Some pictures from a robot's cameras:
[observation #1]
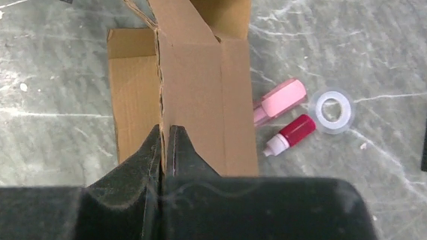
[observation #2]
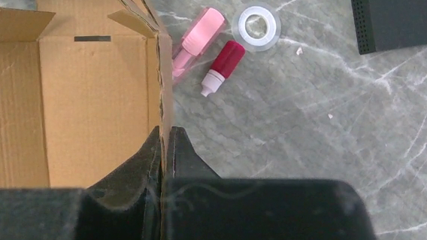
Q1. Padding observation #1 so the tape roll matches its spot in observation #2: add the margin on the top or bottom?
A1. Bottom.

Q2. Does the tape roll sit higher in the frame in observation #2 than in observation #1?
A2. Yes.

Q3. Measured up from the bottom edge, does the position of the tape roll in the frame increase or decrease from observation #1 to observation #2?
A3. Increase.

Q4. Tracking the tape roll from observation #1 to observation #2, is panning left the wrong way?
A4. No.

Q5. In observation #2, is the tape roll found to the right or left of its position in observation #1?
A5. Left.

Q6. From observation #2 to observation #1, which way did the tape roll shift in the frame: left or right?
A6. Right.

